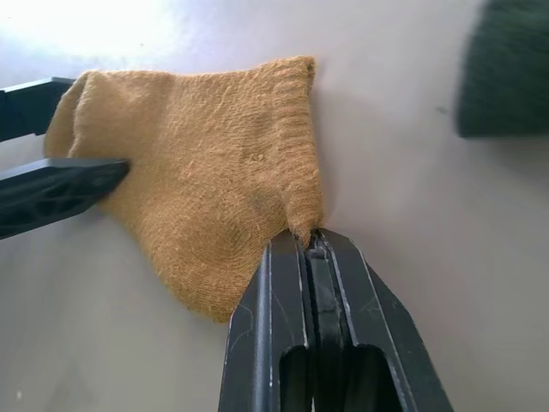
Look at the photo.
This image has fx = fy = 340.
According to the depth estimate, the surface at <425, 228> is 0.093 m from the camera.
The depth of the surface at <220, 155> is 0.119 m.
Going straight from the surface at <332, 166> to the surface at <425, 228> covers 0.036 m.
